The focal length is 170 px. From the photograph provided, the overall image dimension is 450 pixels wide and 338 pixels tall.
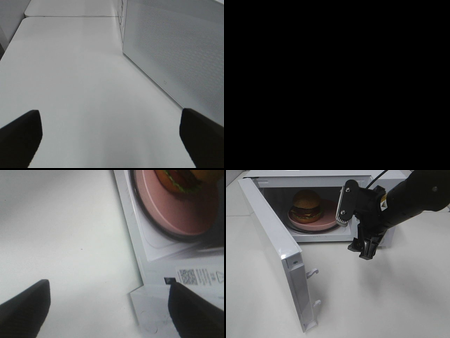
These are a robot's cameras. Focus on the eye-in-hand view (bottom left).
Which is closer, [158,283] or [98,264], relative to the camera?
[158,283]

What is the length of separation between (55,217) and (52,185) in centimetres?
5.3

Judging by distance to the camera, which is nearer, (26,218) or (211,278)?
(211,278)

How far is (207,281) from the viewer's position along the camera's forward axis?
18.0 centimetres

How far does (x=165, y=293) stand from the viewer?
23.7 centimetres

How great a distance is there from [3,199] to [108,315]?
0.775 ft

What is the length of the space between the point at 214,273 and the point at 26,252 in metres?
0.235

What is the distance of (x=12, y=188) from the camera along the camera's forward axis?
0.255 meters

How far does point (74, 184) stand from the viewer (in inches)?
11.84

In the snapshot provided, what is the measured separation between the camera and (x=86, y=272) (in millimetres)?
285

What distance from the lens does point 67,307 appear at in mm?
264

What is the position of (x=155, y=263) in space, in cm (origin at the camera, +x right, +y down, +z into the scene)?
(6.0, 2.2, 24.4)

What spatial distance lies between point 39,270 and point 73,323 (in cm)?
9.4

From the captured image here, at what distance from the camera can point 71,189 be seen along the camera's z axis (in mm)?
297

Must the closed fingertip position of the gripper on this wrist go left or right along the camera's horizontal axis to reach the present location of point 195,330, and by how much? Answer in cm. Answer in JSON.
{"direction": "right", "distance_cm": 4.3}

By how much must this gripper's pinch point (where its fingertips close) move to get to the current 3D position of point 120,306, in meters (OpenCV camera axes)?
(0.015, 0.072, 0.184)

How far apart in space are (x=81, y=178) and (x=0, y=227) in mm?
152

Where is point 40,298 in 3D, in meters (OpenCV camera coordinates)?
(-0.041, 0.029, 0.100)

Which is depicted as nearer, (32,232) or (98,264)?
(32,232)

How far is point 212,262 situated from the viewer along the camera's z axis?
0.559 feet

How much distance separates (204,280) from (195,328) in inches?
4.14

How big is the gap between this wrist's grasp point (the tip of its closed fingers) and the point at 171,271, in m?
0.123

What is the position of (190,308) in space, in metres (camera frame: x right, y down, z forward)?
(0.043, 0.033, 0.096)

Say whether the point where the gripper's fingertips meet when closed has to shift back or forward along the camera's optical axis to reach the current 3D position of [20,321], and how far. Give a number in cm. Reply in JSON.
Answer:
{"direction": "back", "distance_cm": 4.0}

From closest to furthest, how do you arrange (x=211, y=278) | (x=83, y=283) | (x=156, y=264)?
(x=211, y=278) → (x=156, y=264) → (x=83, y=283)

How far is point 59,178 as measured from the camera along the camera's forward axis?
0.291 metres

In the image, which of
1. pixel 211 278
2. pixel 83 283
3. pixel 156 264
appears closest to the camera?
pixel 211 278
